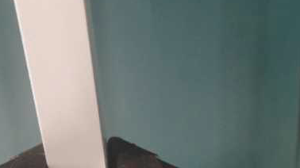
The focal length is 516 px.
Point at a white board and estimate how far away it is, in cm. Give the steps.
Position in the image: (58, 70)
Edge pixels: (37, 115), (97, 107)
Size in the image = √((97 - 37)² + (115 - 107)²) = 61 px
True size ≈ 1.5 cm
Depth = focal length × true size / size in the image = 516 × 1.5 / 61 = 12.7 cm
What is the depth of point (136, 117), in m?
0.46
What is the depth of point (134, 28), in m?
0.43
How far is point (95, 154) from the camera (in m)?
0.13
